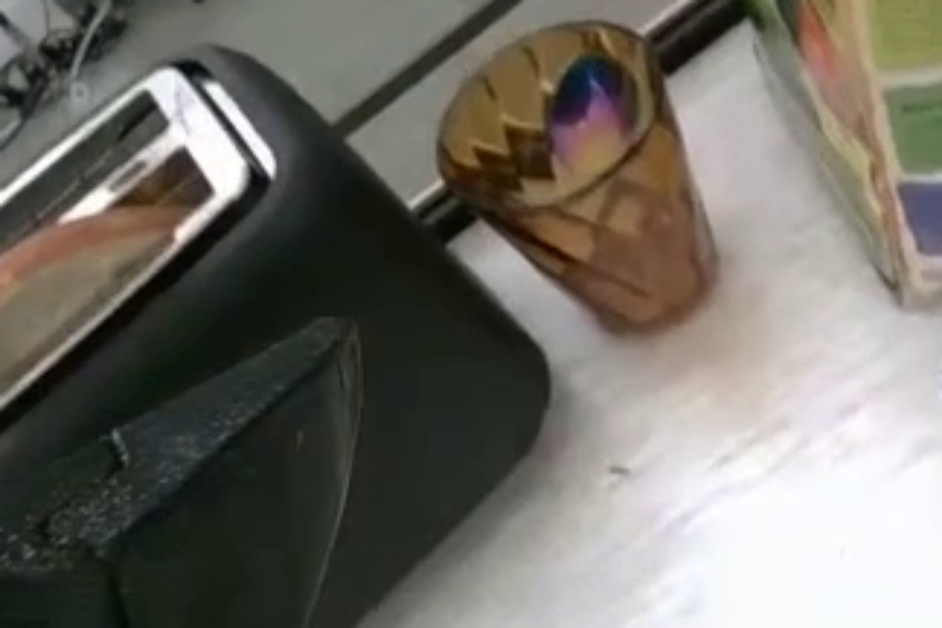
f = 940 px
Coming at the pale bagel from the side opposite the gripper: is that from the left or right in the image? left
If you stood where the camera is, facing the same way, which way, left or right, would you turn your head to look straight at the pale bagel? left
